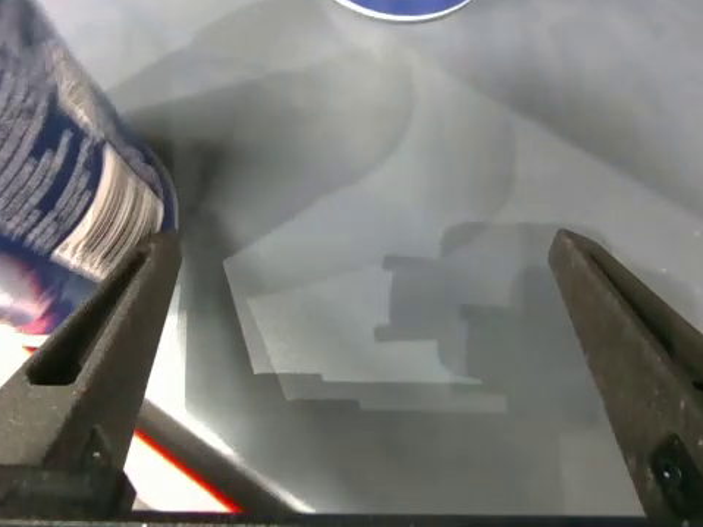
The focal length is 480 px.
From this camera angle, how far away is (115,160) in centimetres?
10.8

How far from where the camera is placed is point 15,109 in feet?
0.254

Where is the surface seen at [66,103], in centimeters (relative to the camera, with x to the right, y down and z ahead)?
(-5.5, -3.1, 9.0)

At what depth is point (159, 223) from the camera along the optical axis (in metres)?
0.133

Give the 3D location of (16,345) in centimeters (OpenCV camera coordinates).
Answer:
(-10.3, 2.5, 14.2)

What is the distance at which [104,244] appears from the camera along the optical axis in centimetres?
11.3

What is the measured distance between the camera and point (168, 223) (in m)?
0.140

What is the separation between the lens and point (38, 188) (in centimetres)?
8.8

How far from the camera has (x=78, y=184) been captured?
0.318ft

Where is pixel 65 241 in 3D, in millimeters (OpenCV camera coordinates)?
(-63, -5, 101)

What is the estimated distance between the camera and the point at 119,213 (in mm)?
113

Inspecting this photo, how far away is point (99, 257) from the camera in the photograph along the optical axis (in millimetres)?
113
